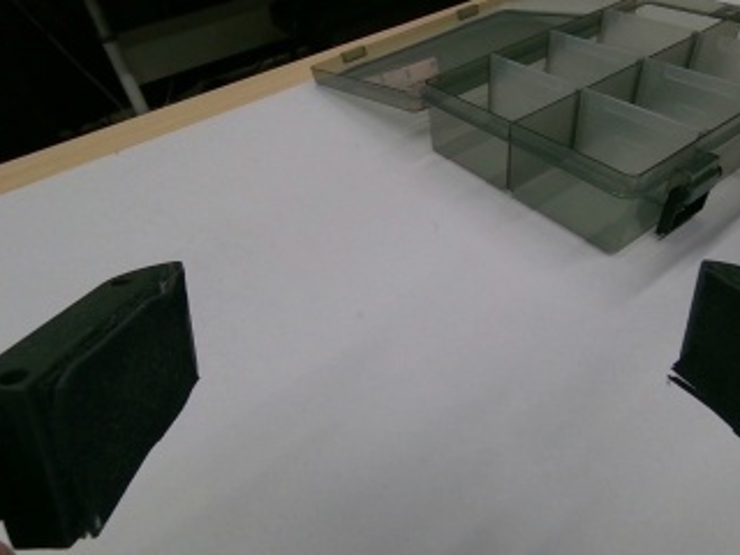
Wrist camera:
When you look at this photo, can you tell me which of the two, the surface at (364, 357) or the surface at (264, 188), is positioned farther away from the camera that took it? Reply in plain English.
Farther: the surface at (264, 188)
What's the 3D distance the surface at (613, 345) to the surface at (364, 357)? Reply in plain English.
9.3 centimeters or so.
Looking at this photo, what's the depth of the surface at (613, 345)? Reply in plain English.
That's 18.0 centimeters.
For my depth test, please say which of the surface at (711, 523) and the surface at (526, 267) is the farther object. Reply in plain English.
The surface at (526, 267).
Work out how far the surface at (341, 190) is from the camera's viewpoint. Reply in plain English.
I'd say 27.6 centimeters.
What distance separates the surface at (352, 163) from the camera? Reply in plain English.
Somewhere near 29.6 centimeters.
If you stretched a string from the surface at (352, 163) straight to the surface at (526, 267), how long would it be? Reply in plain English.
12.8 centimeters
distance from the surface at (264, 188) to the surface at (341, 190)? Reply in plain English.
approx 4.5 centimeters
